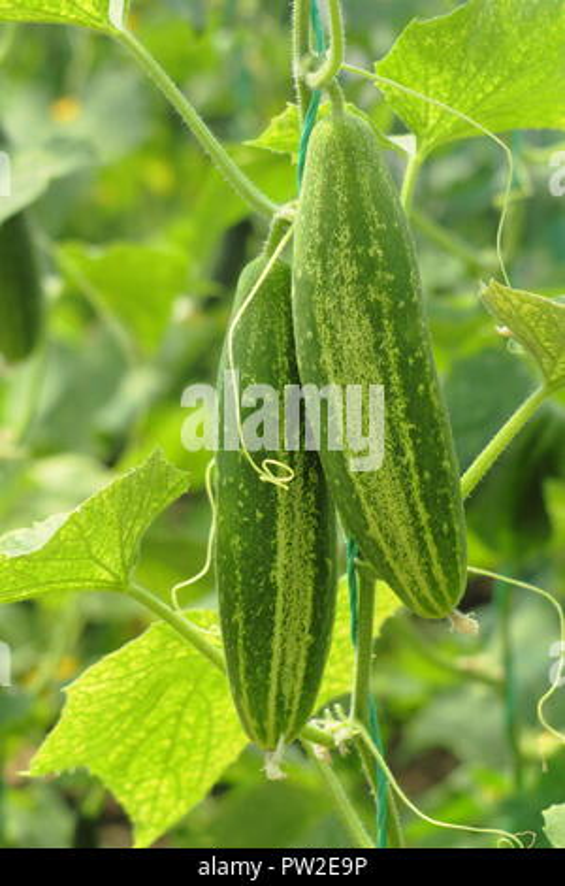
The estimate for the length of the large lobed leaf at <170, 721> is 177 millimetres.
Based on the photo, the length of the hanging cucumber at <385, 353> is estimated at 183 millimetres.
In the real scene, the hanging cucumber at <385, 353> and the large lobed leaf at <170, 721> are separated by 266 millimetres, point to point.
